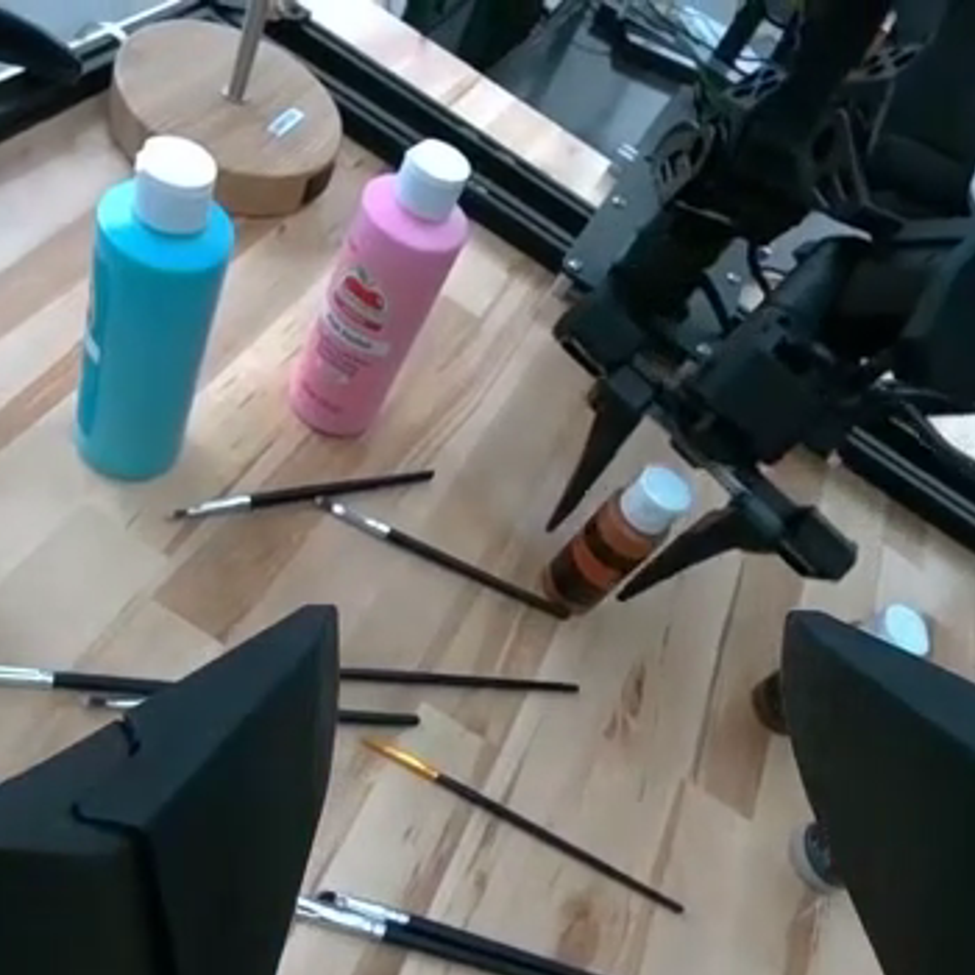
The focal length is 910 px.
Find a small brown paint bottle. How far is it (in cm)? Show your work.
Position in the image: (614, 544)
Edges: (593, 515), (640, 562)
Size in pixels = √((640 - 593)² + (562 - 515)²) = 66 px
Actual size ≈ 3.3 cm
Depth = focal length · actual size / size in pixels = 910 · 3.3 / 66 = 45.5 cm
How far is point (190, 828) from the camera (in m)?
0.068
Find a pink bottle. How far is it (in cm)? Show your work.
Position in the image: (408, 232)
Edges: (337, 264), (429, 310)
Size in pixels = √((429 - 337)² + (310 - 264)²) = 103 px
Actual size ≈ 4.7 cm
Depth = focal length · actual size / size in pixels = 910 · 4.7 / 103 = 41.5 cm
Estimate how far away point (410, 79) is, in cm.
71.5
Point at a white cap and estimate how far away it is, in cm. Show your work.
Position in the image: (433, 168)
Edges: (413, 214), (446, 146)
Size in pixels = √((446 - 413)² + (214 - 146)²) = 76 px
Actual size ≈ 3.2 cm
Depth = focal length · actual size / size in pixels = 910 · 3.2 / 76 = 38.3 cm
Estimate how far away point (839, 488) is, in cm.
64.0
